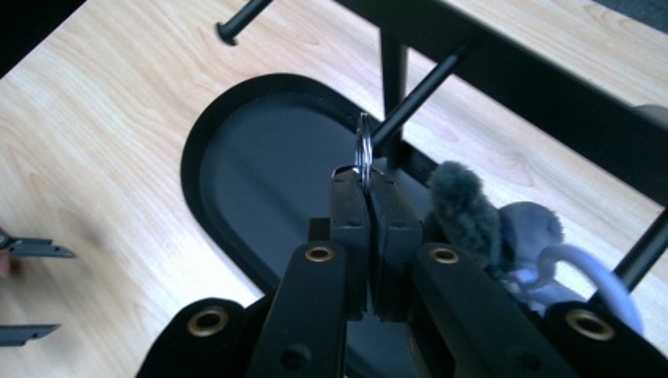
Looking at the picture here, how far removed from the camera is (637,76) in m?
0.280

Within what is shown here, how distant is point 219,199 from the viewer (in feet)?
0.988

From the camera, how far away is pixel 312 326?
0.177 feet

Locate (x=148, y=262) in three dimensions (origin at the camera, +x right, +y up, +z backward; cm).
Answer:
(-16.0, -6.3, -29.7)

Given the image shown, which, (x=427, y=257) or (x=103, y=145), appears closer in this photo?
(x=427, y=257)

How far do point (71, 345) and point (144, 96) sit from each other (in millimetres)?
237

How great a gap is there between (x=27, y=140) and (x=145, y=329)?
0.248 metres

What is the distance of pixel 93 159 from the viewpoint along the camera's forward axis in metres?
0.337

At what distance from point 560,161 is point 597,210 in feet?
0.146

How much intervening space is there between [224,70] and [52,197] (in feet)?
0.687

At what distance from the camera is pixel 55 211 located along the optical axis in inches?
12.88

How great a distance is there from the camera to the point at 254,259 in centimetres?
28.1

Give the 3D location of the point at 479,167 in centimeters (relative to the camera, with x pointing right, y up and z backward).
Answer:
(11.9, 1.8, -27.7)

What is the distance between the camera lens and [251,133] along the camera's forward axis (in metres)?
0.314

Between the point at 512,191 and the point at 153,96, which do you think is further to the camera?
the point at 153,96

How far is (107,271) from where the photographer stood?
0.301 metres

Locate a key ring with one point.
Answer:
(363, 148)
